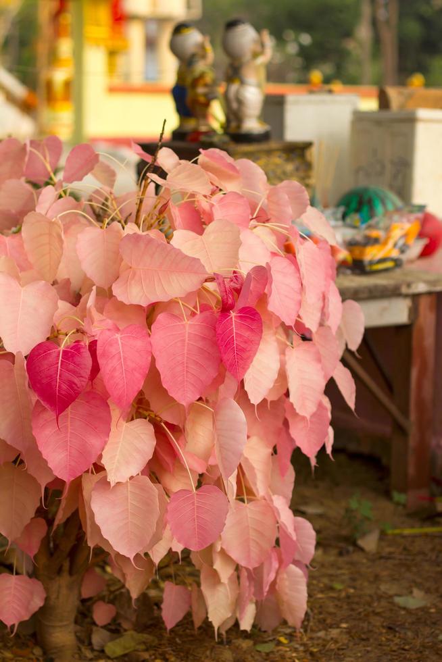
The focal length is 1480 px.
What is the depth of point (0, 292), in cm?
193.3
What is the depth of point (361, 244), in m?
2.719
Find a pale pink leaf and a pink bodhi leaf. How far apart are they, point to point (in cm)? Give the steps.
Pale pink leaf: pixel (186, 354), depth ≈ 193.3 cm
Pink bodhi leaf: pixel (155, 271), depth ≈ 194.0 cm
Offset across the image ≈ 11.6 cm
Depth offset = 194.0 - 193.3 = 0.7 cm
Distance = sqrt(offset across the image^2 + depth offset^2) = sqrt(11.6^2 + 0.7^2) = 11.6 cm
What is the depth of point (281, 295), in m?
1.995
